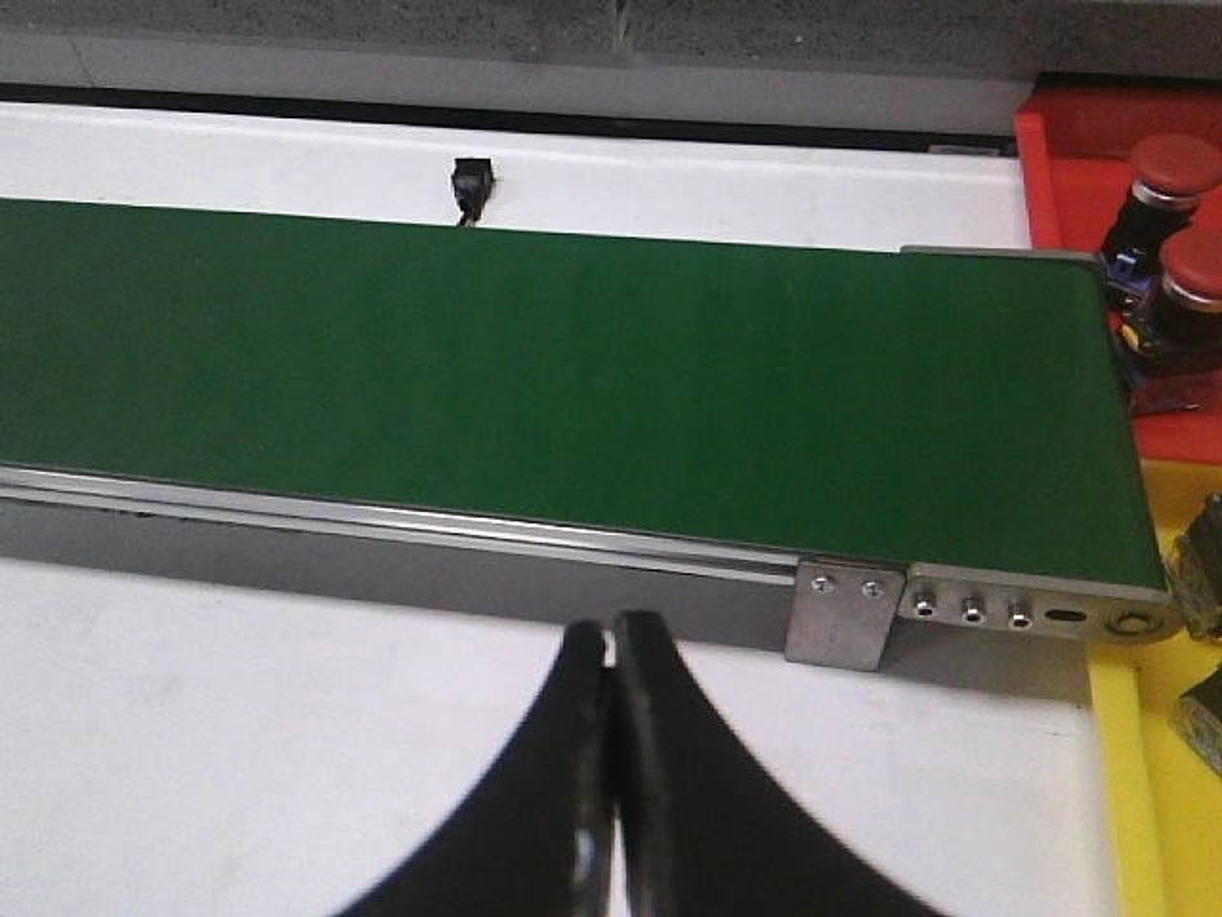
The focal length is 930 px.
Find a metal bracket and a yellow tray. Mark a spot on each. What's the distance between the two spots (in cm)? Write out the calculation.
Metal bracket: pixel (846, 602), depth ~ 30.7 cm
Yellow tray: pixel (1165, 793), depth ~ 30.8 cm
Gap across the image ~ 12.1 cm
Depth gap = 30.8 - 30.7 = 0.1 cm
Distance = sqrt(gap across the image**2 + depth gap**2) = sqrt(12.1**2 + 0.1**2) = 12.1 cm
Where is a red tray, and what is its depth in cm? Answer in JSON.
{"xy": [1079, 134], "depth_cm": 50.6}
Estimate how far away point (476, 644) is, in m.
0.36
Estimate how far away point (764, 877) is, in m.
0.06
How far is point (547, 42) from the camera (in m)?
0.53
